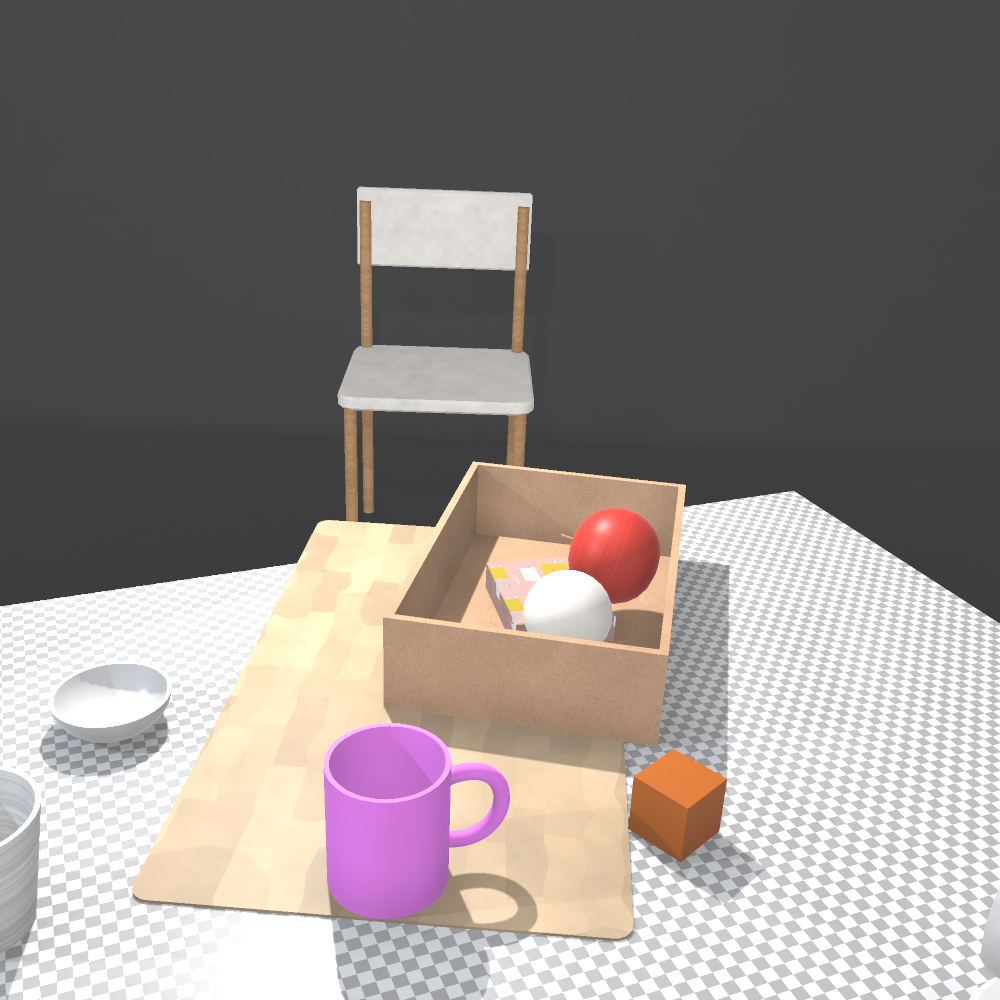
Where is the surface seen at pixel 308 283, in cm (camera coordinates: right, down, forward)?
(-56.7, -64.1, 329.9)

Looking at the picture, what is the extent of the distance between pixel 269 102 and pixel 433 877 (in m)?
2.85

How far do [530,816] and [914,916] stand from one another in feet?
0.77

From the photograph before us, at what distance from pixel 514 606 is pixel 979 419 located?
9.892 ft

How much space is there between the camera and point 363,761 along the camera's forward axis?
26.04 inches

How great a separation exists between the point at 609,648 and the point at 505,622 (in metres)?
0.17

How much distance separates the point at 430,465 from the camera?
130.46 inches

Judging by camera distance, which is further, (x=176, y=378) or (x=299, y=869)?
(x=176, y=378)

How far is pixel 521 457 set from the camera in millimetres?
2523

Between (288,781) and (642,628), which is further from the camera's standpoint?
(642,628)

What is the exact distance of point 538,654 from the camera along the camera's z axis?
77.3 cm

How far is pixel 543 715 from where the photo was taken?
2.599ft

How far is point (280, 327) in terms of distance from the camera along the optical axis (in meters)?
3.35

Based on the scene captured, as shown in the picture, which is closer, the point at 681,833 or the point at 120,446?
the point at 681,833

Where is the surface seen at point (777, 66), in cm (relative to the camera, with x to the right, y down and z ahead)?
(76.3, -119.3, 306.5)

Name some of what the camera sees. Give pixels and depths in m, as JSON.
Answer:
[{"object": "bowl", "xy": [111, 700], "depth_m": 0.803}, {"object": "ball", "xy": [568, 606], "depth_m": 0.807}]

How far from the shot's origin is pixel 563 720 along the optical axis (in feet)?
2.59

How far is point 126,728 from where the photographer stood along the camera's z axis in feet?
2.44
